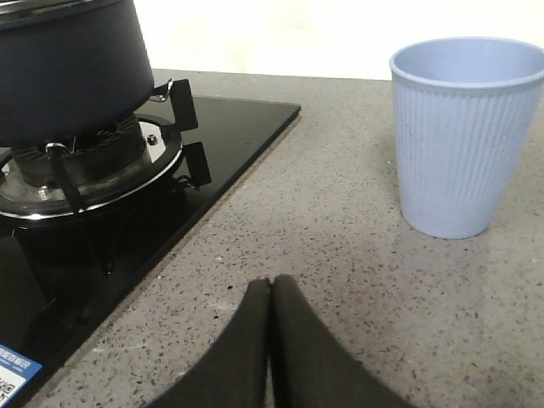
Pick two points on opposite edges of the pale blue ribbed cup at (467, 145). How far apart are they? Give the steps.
Real span ≈ 12.2 cm
Edges: (467, 37), (467, 236)
Apparent span = 236 − 37 = 199 px
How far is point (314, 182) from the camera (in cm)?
34.2
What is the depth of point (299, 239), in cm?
28.4
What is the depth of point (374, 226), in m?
0.286
